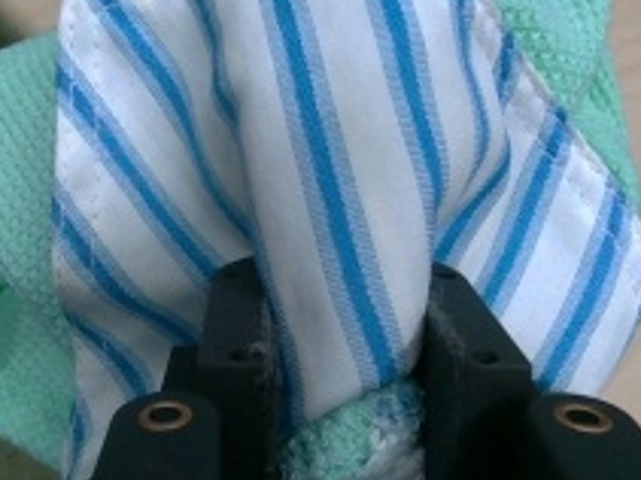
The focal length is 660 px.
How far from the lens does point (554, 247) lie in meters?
0.107

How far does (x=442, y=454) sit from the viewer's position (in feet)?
0.263

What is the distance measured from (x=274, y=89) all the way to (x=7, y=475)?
25.0 cm

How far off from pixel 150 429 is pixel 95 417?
0.059 m

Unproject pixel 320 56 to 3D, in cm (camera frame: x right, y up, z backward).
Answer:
(0.0, 2.4, -8.9)

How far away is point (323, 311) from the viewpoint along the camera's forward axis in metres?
0.088

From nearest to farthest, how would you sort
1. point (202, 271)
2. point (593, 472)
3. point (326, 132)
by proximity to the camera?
point (593, 472) < point (326, 132) < point (202, 271)

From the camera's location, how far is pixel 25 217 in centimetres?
11.6

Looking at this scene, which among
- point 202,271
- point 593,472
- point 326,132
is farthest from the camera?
point 202,271

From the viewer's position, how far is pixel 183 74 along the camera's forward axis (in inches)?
3.97

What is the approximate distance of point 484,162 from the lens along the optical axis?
9.8 cm

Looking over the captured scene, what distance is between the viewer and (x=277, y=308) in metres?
0.090

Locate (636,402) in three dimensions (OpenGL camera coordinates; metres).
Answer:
(0.142, -0.074, -0.303)

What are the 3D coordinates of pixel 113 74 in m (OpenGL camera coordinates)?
(-0.033, 0.026, -0.103)

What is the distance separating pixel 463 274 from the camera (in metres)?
0.108

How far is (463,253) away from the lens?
0.348ft

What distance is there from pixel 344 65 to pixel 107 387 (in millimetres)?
72

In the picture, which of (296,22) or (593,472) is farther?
(296,22)

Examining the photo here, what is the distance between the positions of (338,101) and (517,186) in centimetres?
3.7

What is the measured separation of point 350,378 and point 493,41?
0.055 m

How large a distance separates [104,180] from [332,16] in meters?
0.043

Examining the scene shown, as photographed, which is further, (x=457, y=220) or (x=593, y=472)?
(x=457, y=220)
